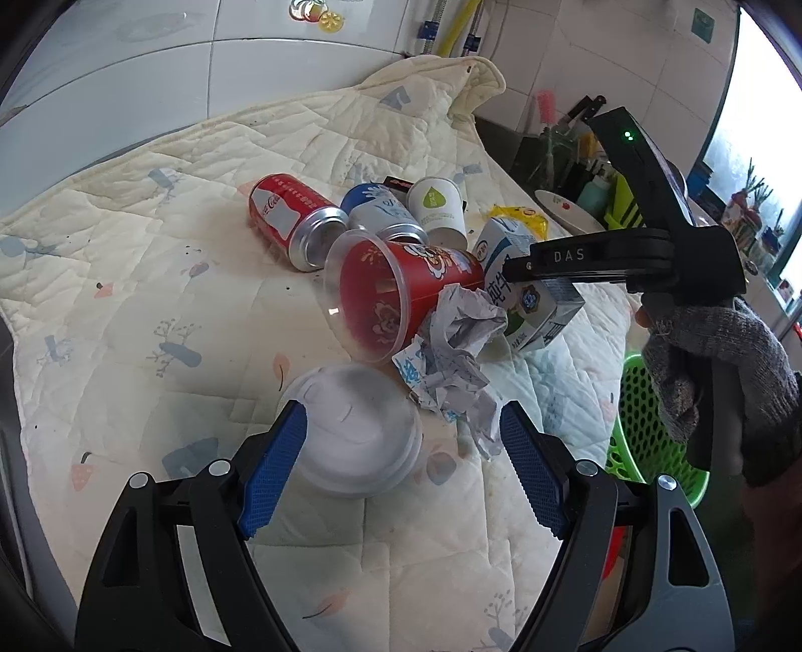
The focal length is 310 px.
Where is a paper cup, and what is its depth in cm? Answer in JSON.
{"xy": [366, 318], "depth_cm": 23.6}
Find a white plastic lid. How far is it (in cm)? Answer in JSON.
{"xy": [360, 449], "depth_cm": 16.5}
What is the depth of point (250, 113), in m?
0.269
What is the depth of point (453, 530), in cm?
15.6
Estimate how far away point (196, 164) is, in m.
0.254
